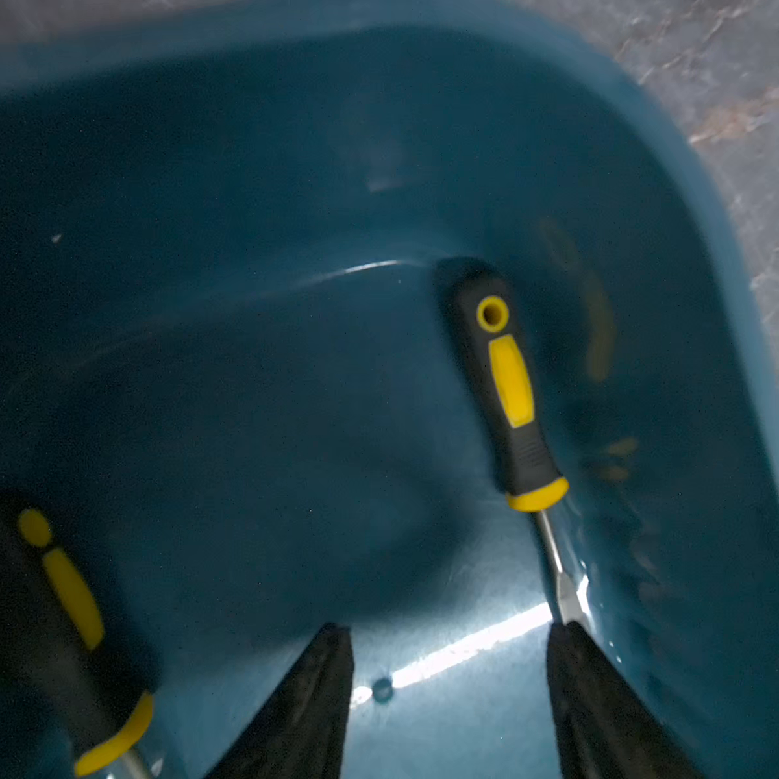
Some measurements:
<question>how far till the fingertips are even with the dark teal plastic storage box at (700, 351)</question>
<answer>0.8 cm.</answer>
<question>Would lining up on the dark teal plastic storage box at (700, 351) mean heading right? Reply YES or NO.</question>
<answer>YES.</answer>
<question>Along the gripper frame's vertical axis, how far is the dark teal plastic storage box at (700, 351) from where the gripper points?</question>
<answer>Up 6.0 cm.</answer>
